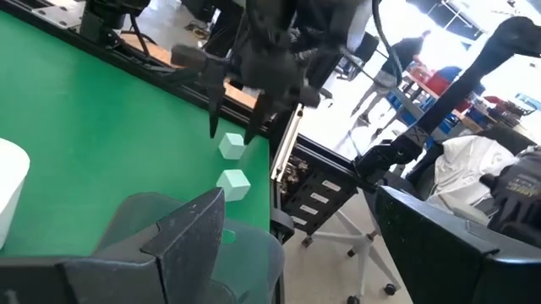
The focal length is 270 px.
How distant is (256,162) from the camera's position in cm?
47.0

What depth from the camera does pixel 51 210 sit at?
0.798 feet

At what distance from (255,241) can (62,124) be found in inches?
10.68

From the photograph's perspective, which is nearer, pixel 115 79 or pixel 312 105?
pixel 312 105

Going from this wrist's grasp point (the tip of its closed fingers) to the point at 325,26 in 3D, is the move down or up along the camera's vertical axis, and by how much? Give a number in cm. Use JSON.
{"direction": "up", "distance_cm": 14.7}

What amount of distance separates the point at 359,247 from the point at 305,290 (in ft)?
1.41

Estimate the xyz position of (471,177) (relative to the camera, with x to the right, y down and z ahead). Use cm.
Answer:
(97.1, 11.2, 132.4)

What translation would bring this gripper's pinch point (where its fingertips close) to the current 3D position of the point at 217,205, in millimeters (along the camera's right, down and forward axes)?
(-30, -1, -12)

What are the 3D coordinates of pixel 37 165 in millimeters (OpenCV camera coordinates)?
(-233, 10, 268)

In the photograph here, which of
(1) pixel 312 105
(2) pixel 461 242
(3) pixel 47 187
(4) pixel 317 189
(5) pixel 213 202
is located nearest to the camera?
(2) pixel 461 242

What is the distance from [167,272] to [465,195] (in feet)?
5.13

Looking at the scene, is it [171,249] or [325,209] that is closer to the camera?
[171,249]

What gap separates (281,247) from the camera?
9.21 inches

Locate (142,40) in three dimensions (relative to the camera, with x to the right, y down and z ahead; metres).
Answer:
(-0.242, -0.213, 0.504)

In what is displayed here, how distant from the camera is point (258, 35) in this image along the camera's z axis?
280mm

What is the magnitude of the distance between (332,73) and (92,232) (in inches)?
16.30

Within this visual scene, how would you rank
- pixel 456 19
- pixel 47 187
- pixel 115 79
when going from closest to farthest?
pixel 47 187 → pixel 115 79 → pixel 456 19

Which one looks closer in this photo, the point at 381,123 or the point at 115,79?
the point at 115,79

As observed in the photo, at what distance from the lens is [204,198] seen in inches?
3.71

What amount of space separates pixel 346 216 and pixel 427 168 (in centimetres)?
55.0

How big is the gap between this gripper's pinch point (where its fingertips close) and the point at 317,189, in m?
0.51

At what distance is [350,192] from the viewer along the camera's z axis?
60.6cm

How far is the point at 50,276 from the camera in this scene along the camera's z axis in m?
0.04

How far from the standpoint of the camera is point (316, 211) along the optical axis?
2.102 feet

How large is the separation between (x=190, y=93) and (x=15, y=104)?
243 millimetres

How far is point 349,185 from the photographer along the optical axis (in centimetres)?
59.8

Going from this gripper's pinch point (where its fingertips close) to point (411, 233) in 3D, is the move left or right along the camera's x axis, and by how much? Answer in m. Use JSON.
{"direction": "right", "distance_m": 0.031}
